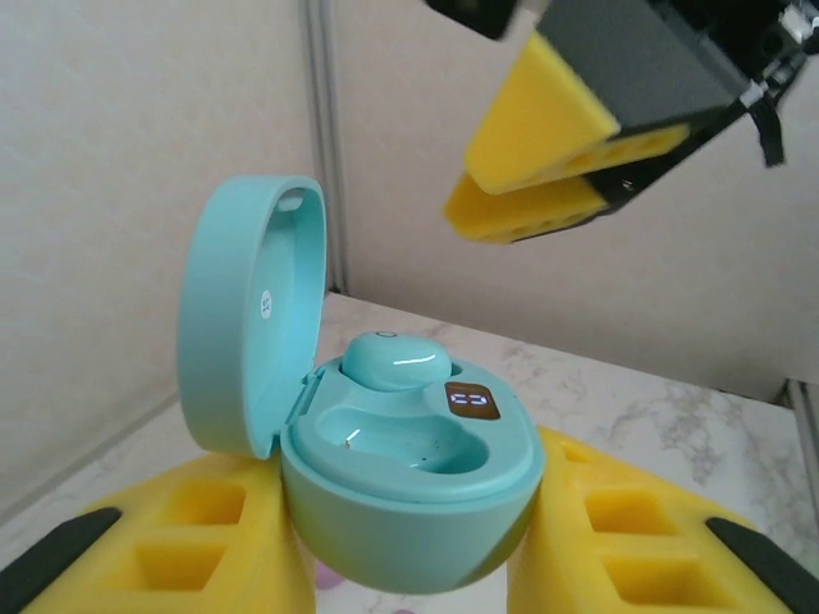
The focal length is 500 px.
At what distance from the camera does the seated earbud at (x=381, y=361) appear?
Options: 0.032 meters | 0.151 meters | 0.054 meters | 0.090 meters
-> 0.090 meters
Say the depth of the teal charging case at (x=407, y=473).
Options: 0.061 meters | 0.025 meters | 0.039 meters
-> 0.061 meters
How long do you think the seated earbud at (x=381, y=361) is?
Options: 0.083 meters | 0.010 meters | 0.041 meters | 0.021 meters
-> 0.021 meters
